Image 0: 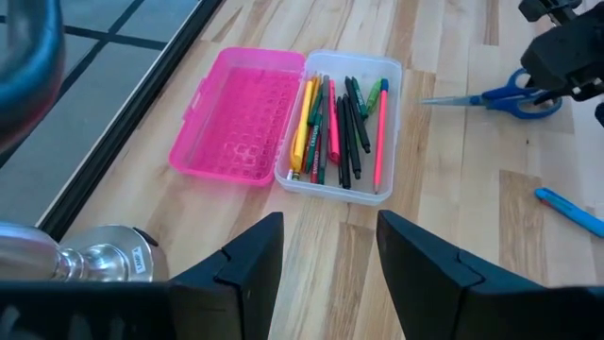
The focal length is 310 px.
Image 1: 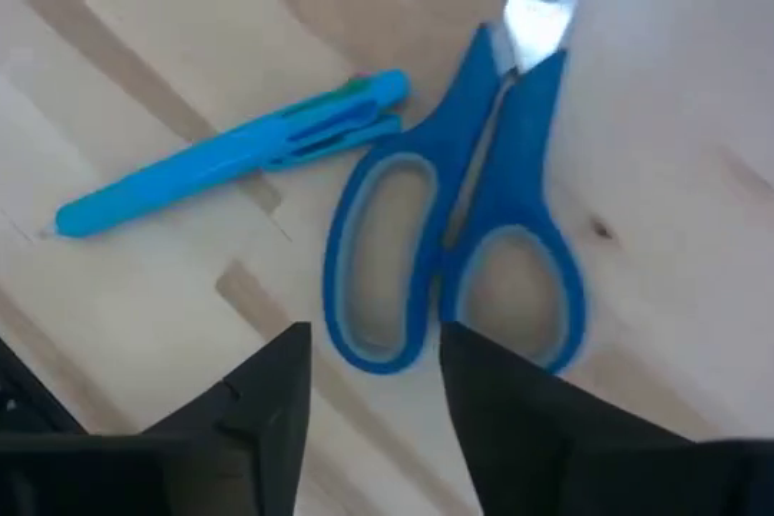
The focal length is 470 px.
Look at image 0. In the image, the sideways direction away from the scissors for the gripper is left.
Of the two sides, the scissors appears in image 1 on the right.
